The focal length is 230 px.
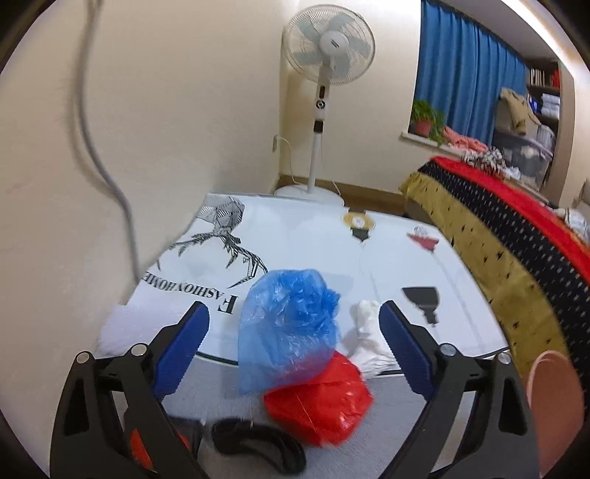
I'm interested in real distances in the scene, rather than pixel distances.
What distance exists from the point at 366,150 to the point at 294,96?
0.555 metres

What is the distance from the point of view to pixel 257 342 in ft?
0.495

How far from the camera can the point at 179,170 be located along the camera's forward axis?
290 mm

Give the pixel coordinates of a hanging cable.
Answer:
(111,177)

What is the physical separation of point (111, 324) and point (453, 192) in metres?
0.933

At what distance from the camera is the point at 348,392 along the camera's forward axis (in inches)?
5.34

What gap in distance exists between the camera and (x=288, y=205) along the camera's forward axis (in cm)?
41.7

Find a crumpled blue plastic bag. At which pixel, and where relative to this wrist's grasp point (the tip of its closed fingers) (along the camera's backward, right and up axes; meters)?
(291, 324), offset (-0.028, -0.003, -0.027)

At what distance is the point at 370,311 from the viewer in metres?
0.217

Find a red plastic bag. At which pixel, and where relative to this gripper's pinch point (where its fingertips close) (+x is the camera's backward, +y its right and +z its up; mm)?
(319, 405), offset (4, 17, -80)

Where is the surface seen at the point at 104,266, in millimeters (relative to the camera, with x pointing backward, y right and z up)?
(-163, -189, -26)

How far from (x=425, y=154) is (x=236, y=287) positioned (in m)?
1.521

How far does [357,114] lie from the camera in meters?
1.171

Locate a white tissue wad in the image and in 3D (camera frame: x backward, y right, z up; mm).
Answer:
(369, 328), at (-191, 67, -81)

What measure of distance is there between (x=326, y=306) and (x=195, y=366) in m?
0.125

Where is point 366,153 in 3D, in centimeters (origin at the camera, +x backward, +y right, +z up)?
(-130.7, 44.2, 54.9)

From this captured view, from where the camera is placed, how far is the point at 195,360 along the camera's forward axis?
16.4 centimetres

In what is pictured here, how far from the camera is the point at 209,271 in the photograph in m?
0.261

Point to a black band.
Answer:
(258, 442)

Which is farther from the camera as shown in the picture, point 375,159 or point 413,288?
point 375,159

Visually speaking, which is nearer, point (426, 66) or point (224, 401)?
point (224, 401)

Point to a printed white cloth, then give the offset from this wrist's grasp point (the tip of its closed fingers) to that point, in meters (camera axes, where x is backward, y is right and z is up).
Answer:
(295, 236), offset (-0.217, 0.000, 0.042)

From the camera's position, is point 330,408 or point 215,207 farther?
point 215,207
